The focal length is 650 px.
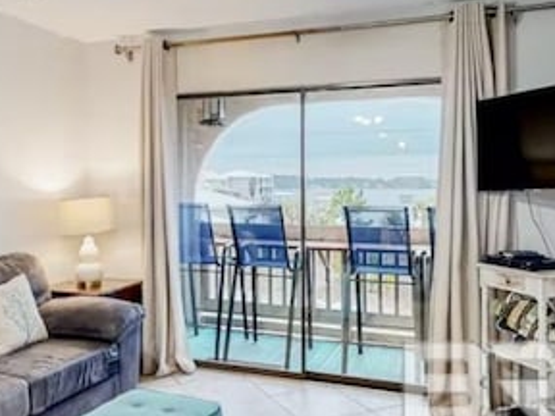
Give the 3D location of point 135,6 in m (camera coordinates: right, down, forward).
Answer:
(-0.86, -1.22, 3.85)

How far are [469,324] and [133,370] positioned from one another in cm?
194

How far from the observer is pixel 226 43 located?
14.9 feet

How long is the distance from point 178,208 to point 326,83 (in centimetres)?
134

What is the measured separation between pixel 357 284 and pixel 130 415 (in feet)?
8.19

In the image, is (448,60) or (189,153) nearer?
(448,60)

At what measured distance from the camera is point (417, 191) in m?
4.33

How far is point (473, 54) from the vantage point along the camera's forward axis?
3.91m

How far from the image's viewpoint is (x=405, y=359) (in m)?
4.56

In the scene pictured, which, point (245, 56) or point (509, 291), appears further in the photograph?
point (245, 56)

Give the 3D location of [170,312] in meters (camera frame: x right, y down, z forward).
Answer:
(-0.76, 0.73, 4.51)

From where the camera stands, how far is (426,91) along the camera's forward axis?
4248 mm

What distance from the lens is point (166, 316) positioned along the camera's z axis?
14.7 feet

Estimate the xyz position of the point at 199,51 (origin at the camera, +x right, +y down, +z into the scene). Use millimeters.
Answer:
(-571, -1130, 4630)

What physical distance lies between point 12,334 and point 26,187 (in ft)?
4.14

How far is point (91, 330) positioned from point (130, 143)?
1695mm

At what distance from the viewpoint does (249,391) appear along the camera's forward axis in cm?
422

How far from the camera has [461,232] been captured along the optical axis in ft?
13.0

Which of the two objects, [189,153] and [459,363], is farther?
[189,153]

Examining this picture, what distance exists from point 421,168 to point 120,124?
213 centimetres

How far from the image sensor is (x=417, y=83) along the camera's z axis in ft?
13.9
